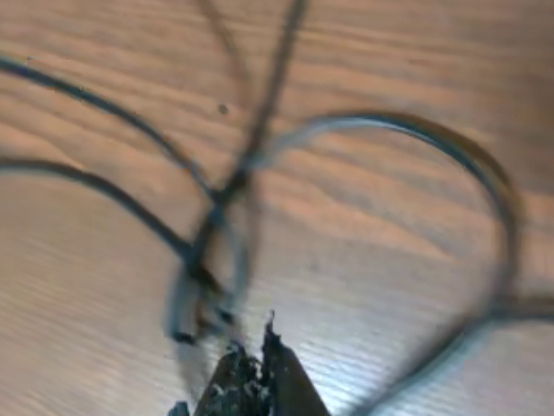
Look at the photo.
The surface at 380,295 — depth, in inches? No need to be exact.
9

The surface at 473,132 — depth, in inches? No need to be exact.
9

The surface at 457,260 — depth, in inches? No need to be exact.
9

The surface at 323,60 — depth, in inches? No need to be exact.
10

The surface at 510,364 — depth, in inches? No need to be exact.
8

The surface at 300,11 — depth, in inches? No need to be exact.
10

